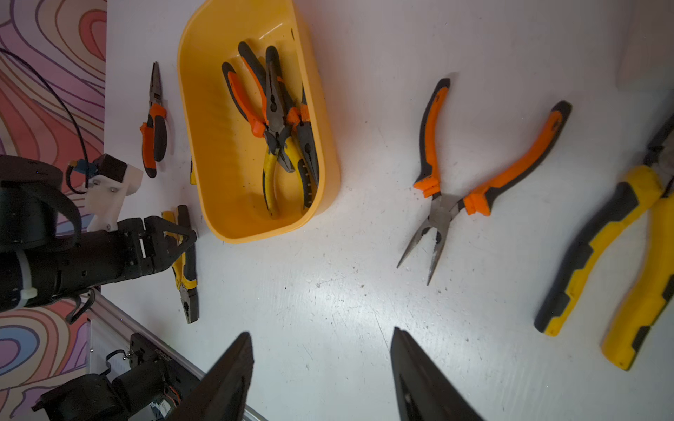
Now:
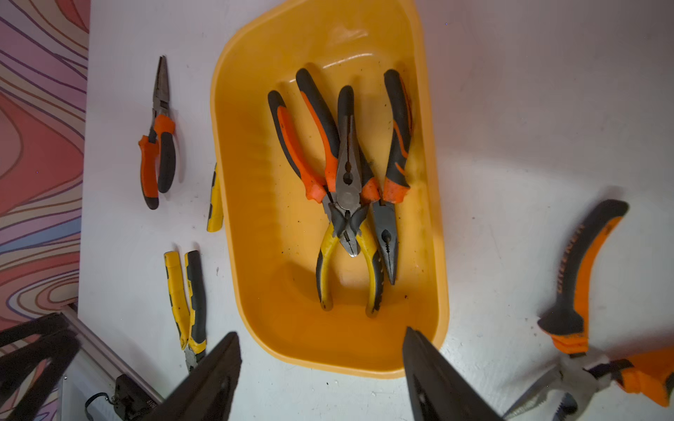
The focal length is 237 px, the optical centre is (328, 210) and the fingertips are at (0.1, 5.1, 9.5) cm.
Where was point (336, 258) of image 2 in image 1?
[280, 179]
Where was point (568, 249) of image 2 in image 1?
[421, 122]
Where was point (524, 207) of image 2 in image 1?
[396, 104]
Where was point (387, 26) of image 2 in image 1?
out of view
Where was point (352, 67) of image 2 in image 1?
[277, 35]
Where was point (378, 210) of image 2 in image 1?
[300, 129]
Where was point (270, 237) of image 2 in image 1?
[232, 173]
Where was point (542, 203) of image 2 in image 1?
[406, 97]
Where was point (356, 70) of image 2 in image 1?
[279, 37]
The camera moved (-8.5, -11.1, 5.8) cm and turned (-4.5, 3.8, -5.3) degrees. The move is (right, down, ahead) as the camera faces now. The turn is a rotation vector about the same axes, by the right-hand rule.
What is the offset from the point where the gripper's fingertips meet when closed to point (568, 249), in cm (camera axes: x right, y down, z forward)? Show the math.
Same point in image 1: (421, 122)
Lens distortion: small
Corrected for the turn = (421, 122) rotated by (4.5, -3.8, 5.3) degrees = (414, 111)
Shift in x = 414 − 568 = -154 px
Pixels from centre = 414 − 328 = 86 px
Depth = (focal length × move right − pixels from centre × move ahead) / shift = (237 × (-8.5) − 86 × 5.8) / (-154) = (-2014.5 − 498.8) / (-154) = -2513.3 / (-154) = 16.3 cm
Right of the camera ≈ 16.6 cm
Down from the camera ≈ 2.5 cm
From the fingertips = (right, down, depth) − fingertips = (16.6, 2.5, 16.3) − (0.1, 5.1, 9.5) = (16.5, -2.6, 6.8) cm
Would the fingertips close on that exact spot? no
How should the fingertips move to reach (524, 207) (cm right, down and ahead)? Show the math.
Same point in image 1: (396, 104)
Lens distortion: small
Corrected for the turn = (396, 104) rotated by (4.5, -3.8, 5.3) degrees = (392, 89)
Shift in x = 392 − 524 = -132 px
Pixels from centre = 392 − 328 = 64 px
Depth = (focal length × move right − pixels from centre × move ahead) / shift = (237 × (-8.5) − 64 × 5.8) / (-132) = (-2014.5 − 371.2) / (-132) = -2385.7 / (-132) = 18.1 cm
Right of the camera = (x − centre x) × depth / focal length = (524 − 328) × 18.1 / 237 = 15.0 cm
Down from the camera = (y − centre y) × depth / focal length = (207 − 210) × 18.1 / 237 = -0.2 cm
From the fingertips = (right, down, depth) − fingertips = (15.0, -0.2, 18.1) − (0.1, 5.1, 9.5) = (14.9, -5.3, 8.6) cm
Would the fingertips close on that exact spot? no
